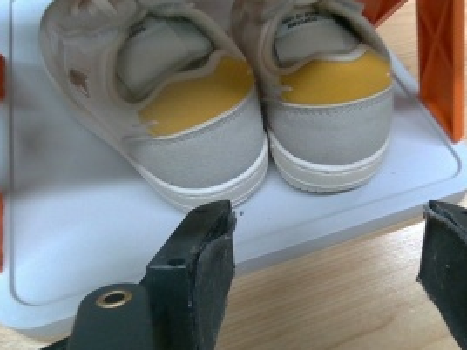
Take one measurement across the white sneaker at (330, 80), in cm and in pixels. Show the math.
Actual size: about 5.5 cm
Edges: (264, 103), (390, 61)
Apparent size = sqrt((390 - 264)^2 + (103 - 61)^2) = 133 px
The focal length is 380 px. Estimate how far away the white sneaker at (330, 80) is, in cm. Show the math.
Distance = focal length * actual size / apparent size = 380 * 5.5 / 133 = 15.7 cm
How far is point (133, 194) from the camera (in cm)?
18.8
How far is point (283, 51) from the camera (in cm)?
15.9
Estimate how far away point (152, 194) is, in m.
0.189
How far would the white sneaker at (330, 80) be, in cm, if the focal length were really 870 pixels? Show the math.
Distance = focal length * actual size / apparent size = 870 * 5.5 / 133 = 36.0 cm
